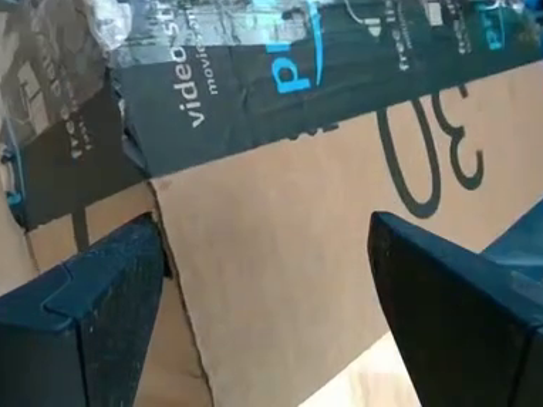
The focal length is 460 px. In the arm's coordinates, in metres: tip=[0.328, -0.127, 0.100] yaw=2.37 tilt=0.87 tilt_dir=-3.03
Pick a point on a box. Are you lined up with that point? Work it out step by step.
Box: pixel (307, 66)
Going straight down, the gripper lands at: (256, 235)
Gap right in the picture ≈ 0.019 m
Gap up in the picture ≈ 0.049 m
Picture right, in the arm's axes = (cos(yaw), sin(yaw)) = (cos(2.37), sin(2.37)) = (-0.717, 0.697)
Picture up, in the arm's axes = (-sin(yaw), cos(yaw)) = (-0.697, -0.717)
Move = gap right * picture right + gap up * picture up = 0.019 * (-0.717, 0.697) + 0.049 * (-0.697, -0.717) = (-0.048, -0.022) m
Target = tip + move = (0.328, -0.127) + (-0.048, -0.022) = (0.280, -0.149) m
Distance to move = sqrt((-0.048)^2 + (-0.022)^2) = 0.053 m
Lined up (within 0.02 m)? 0.053 >= 0.02, so no
